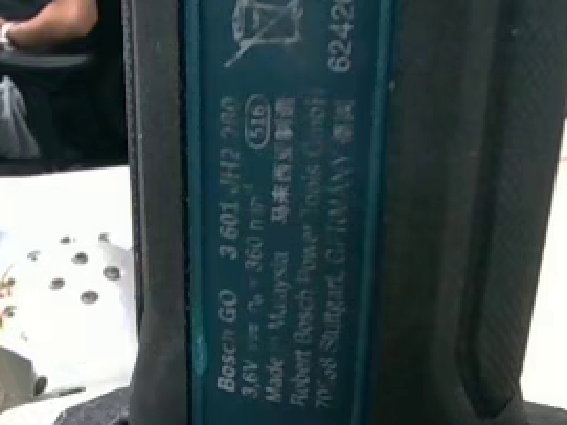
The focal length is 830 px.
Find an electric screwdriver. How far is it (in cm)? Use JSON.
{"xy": [352, 24], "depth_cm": 5.6}
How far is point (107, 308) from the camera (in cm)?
23.5
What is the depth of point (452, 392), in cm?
6.5
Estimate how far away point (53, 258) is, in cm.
24.3
